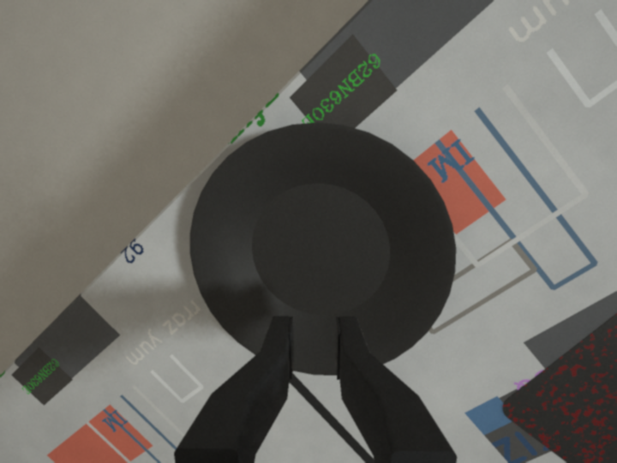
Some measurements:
is the spot at column 158, row 351 more right than the gripper fingers
1. No
2. Yes
Answer: 1
What side-to-side motion aligns the claw with the plate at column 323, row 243?
Answer: 0.005 m to the right
On the wrist camera, does the arm need to shift up or down to be pointed dead at the plate?
1. down
2. up
Answer: 2
